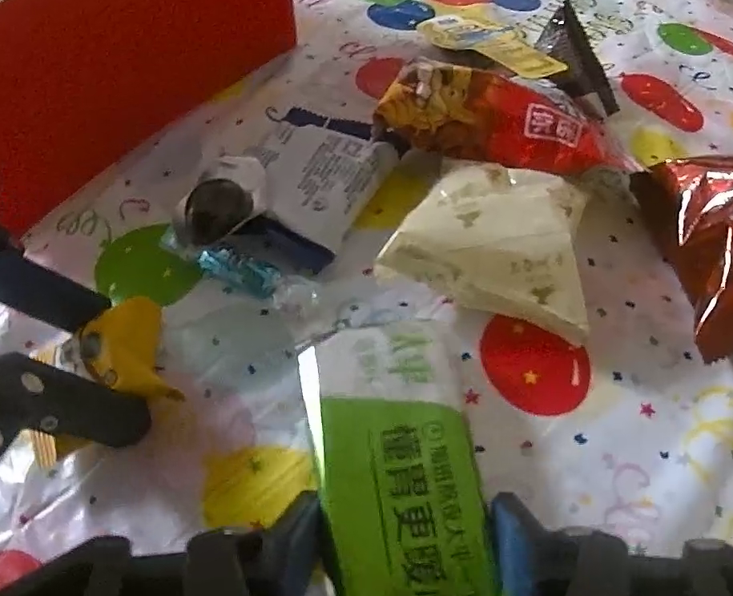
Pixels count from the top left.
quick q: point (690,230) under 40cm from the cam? Yes.
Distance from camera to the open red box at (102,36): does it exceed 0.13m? Yes.
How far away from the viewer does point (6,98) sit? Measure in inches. Roughly 8.5in.
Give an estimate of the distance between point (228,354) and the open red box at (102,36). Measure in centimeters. Roughly 16.7cm.
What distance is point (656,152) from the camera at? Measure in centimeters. Roughly 26.1cm.
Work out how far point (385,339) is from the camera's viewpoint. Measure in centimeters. Roughly 16.2cm.
